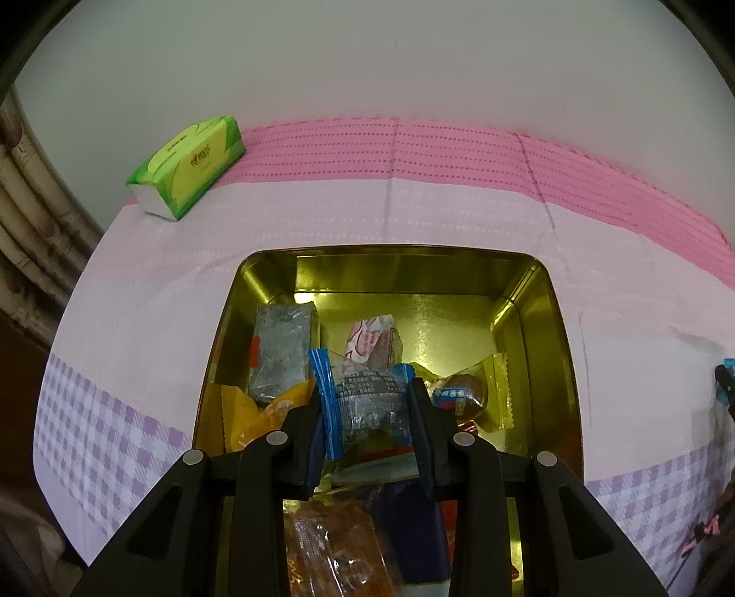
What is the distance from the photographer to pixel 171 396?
162 mm

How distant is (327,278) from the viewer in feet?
0.573

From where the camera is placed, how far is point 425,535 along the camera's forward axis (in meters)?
0.094

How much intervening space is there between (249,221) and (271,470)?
9.02 inches

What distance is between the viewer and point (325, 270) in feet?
0.545

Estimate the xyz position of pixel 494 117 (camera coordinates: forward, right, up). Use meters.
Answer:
(0.276, 0.164, 0.250)

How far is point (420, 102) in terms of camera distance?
28.4 centimetres

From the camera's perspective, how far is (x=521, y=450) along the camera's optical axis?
13.5 centimetres

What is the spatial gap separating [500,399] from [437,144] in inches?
10.69

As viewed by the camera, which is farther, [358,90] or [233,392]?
[358,90]

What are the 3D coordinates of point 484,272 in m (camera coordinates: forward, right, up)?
(0.157, 0.069, 0.023)

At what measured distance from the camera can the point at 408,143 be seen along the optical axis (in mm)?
277

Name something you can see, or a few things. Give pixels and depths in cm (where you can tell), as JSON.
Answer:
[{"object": "grey foil block", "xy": [283, 349], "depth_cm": 14.6}, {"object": "crinkly clear sweet wrapper", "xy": [363, 404]}, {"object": "green tissue pack", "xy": [191, 166], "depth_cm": 23.7}, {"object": "orange pouch", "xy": [262, 417], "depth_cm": 11.1}, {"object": "pink-and-white pack", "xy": [375, 338], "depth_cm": 14.1}, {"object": "open tin", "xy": [547, 322], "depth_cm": 13.1}]

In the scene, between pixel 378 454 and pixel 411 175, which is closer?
pixel 378 454

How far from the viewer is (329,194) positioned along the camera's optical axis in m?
0.244

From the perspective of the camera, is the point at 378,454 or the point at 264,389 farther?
the point at 264,389

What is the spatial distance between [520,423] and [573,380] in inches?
2.02

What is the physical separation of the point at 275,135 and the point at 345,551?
0.424 metres
